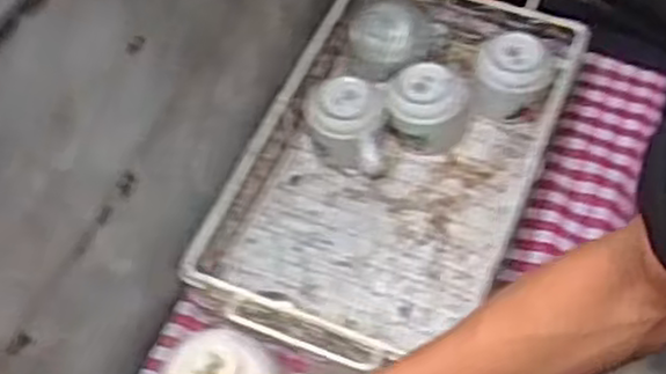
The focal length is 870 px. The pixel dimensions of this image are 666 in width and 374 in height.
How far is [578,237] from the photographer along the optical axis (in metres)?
0.823

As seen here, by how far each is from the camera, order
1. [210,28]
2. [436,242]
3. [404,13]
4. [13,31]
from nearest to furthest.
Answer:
[13,31] < [210,28] < [436,242] < [404,13]

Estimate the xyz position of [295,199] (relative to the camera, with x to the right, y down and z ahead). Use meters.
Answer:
(-0.038, 0.013, 0.884)

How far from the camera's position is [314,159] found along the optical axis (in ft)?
2.957

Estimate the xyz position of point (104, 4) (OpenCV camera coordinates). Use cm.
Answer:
(-15.0, -12.0, 57.5)

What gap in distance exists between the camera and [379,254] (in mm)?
838

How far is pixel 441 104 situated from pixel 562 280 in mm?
366

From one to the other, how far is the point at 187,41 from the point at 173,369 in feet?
0.890

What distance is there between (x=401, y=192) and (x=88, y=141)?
0.354m

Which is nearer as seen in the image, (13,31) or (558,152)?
(13,31)

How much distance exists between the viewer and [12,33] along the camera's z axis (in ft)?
1.660

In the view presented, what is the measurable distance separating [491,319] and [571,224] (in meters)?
0.338

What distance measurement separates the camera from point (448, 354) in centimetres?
53.7

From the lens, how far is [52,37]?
537 millimetres

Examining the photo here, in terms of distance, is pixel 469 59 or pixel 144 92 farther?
pixel 469 59

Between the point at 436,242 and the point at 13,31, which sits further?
the point at 436,242

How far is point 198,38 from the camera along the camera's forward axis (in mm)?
711

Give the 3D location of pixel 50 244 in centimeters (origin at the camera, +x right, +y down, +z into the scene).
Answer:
(-19.5, 4.0, 60.5)

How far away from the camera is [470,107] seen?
0.879 meters

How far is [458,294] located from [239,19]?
322 millimetres

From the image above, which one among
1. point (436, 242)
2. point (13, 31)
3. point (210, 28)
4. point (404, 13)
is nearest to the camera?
point (13, 31)

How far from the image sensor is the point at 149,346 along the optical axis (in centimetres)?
80.4

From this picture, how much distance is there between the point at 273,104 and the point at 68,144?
10.88 inches
